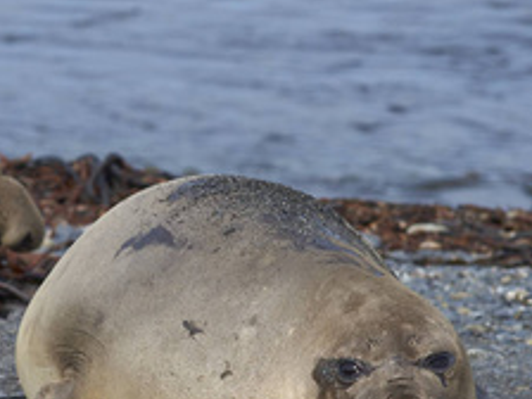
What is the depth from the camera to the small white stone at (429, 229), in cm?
1556.2
